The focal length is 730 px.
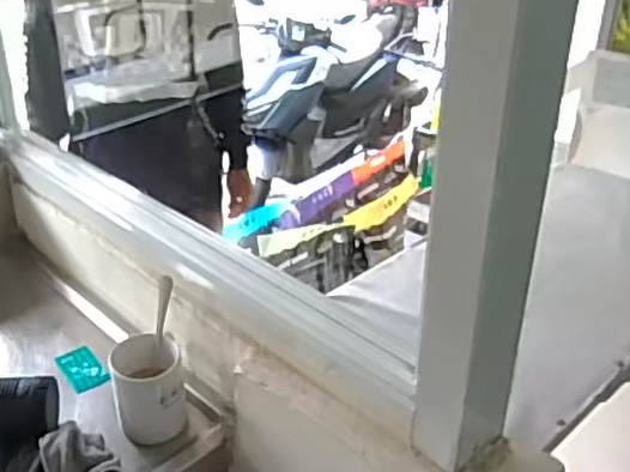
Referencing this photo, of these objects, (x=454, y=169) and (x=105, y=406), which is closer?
(x=454, y=169)

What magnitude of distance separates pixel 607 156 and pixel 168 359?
83.9 cm

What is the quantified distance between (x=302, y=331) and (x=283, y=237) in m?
1.229

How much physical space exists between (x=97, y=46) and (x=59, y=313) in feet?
1.981

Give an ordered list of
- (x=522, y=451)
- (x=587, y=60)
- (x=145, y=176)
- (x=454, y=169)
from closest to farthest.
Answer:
(x=454, y=169)
(x=522, y=451)
(x=587, y=60)
(x=145, y=176)

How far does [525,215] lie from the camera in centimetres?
57.5

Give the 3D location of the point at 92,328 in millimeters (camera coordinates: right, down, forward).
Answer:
(-311, 130, 987)

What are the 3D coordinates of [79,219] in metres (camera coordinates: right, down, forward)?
(-0.330, -0.022, 0.982)

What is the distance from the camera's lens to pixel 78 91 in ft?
4.718

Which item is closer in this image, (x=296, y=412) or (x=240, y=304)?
(x=296, y=412)

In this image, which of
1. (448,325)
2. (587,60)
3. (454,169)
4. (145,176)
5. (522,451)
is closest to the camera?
(454,169)

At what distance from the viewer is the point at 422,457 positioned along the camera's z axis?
2.207 ft

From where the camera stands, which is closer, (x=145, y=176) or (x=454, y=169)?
(x=454, y=169)

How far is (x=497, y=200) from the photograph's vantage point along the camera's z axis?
1.708ft

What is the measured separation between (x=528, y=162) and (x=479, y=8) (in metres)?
0.117

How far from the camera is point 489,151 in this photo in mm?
511

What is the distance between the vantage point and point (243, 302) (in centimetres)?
79.2

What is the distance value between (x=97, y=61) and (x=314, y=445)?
96.9 cm

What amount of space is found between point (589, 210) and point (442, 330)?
0.685 m

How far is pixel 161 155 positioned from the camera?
1.329 metres

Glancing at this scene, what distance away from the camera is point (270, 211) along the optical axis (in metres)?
2.085

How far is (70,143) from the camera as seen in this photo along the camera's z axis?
151.4 centimetres

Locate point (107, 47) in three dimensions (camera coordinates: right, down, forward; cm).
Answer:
(-40.8, -37.1, 137.2)
